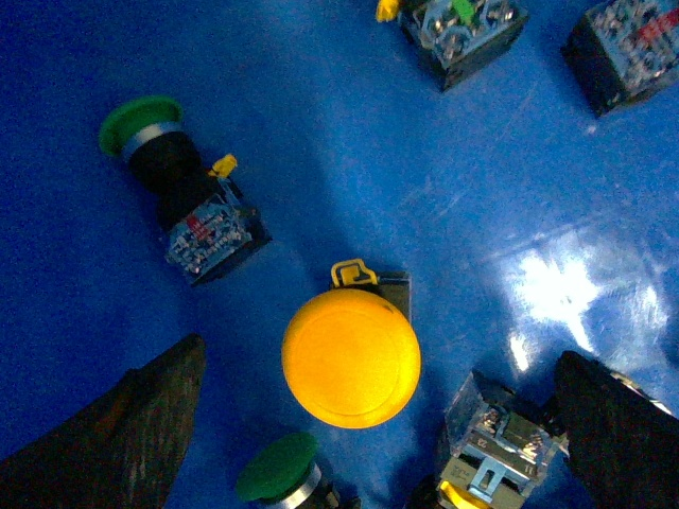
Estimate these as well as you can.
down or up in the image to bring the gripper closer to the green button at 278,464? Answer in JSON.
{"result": "down"}
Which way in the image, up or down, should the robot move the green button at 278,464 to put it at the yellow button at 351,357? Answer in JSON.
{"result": "up"}
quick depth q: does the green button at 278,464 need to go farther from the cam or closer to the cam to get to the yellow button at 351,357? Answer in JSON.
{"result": "closer"}
